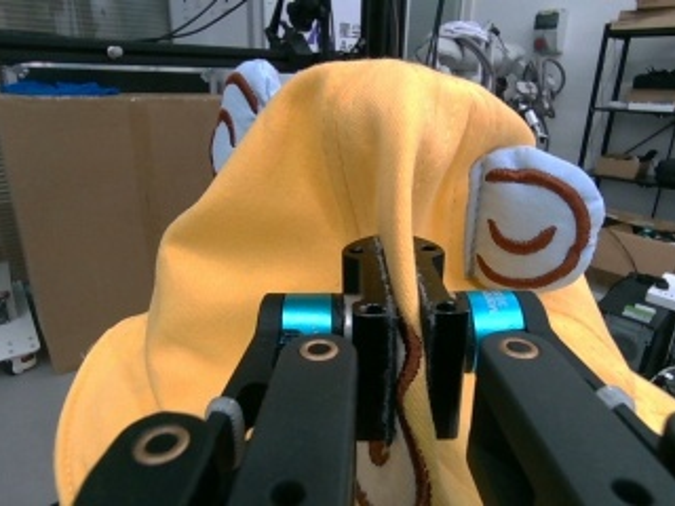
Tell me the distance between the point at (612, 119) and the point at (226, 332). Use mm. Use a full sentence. Measured point to point, the point at (612, 119) and the point at (226, 332) are 3387 mm apart.
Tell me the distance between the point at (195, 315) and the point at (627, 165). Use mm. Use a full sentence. Measured point to point, the point at (195, 315) and the point at (627, 165) are 3057 mm apart.
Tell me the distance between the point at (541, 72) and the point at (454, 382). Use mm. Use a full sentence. Measured point to point, the point at (541, 72) and the point at (454, 382) are 3371 mm apart.
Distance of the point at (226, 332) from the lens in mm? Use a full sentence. The camera sees the point at (226, 332) at a depth of 165 mm.
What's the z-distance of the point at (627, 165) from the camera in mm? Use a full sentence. The camera sees the point at (627, 165) at a depth of 2627 mm.
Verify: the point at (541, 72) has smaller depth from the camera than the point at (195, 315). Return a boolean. false
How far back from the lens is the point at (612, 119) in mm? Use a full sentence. The distance from the camera to the point at (612, 119) is 2895 mm.
